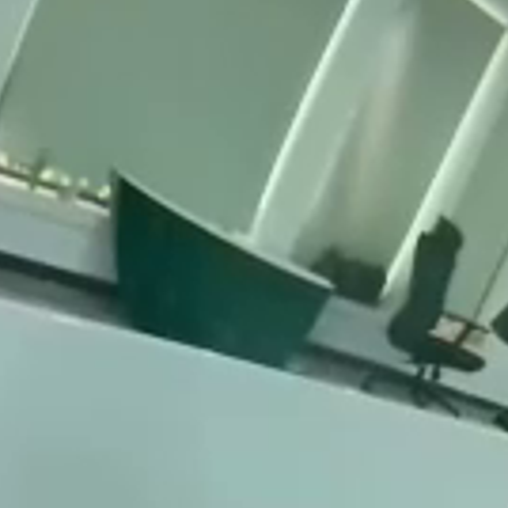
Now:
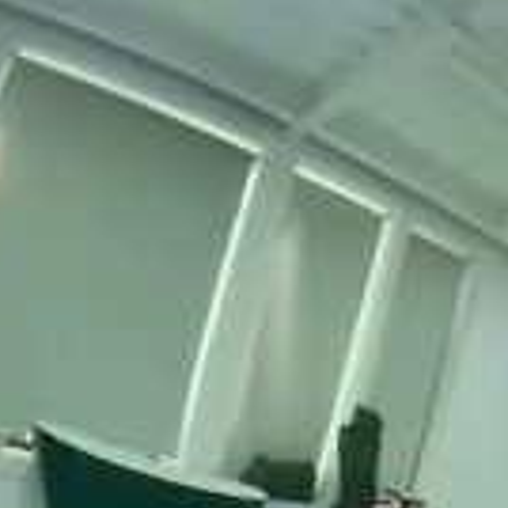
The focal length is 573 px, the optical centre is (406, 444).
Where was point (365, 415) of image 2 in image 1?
[447, 228]
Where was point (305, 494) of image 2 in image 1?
[371, 297]
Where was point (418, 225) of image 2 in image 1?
out of view
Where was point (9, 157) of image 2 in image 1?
out of view
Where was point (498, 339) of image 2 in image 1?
out of view
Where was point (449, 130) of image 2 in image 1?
out of view
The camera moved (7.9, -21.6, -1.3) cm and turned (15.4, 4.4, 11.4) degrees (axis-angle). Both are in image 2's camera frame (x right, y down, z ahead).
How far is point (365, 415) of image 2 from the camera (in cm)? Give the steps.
In image 1: (447, 228)
Lens distortion: too large to triangulate
Depth: about 383.9 cm
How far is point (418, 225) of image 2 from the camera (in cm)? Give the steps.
In image 1: out of view, so can't triangulate
Depth: about 430.3 cm
